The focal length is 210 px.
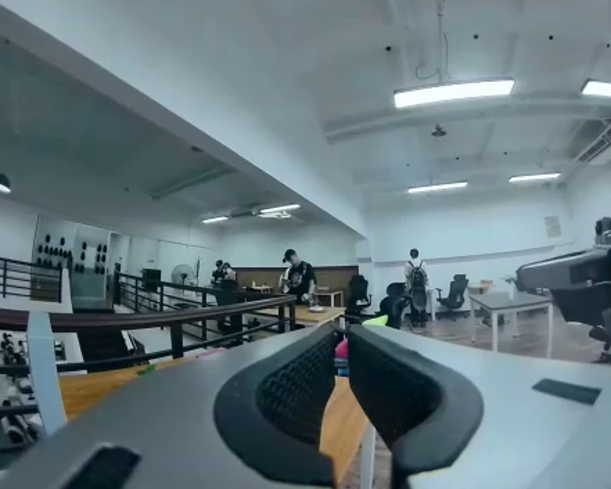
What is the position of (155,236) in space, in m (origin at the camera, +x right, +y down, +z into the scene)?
(-4.241, -0.157, 5.447)

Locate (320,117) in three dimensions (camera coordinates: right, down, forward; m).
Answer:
(0.188, -1.960, 2.870)

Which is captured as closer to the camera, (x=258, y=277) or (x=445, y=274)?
(x=445, y=274)

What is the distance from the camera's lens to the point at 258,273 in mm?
6465

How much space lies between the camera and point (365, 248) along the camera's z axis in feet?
17.290

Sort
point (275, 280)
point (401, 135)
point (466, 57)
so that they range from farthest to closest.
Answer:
point (275, 280) > point (401, 135) > point (466, 57)

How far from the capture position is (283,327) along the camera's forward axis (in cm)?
225.7

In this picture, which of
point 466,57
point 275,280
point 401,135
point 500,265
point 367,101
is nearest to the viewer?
point 466,57

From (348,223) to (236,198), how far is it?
3.559 metres

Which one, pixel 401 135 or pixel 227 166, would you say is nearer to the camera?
pixel 401 135

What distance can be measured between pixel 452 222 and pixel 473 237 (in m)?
0.642

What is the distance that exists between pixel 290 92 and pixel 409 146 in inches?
91.22

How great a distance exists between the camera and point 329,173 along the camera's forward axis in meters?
3.270

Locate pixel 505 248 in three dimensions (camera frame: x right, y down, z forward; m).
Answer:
(4.727, 0.219, 3.677)

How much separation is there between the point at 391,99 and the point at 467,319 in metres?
4.638

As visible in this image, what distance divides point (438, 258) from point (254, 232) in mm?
5328

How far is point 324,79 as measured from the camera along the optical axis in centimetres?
217.7

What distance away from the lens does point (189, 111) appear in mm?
1124

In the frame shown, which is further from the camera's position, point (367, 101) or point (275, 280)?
point (275, 280)

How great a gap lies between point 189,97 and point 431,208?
206.40 inches

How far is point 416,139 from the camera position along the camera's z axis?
299.8 cm

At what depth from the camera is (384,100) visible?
239.7cm

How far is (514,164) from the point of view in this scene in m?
2.832
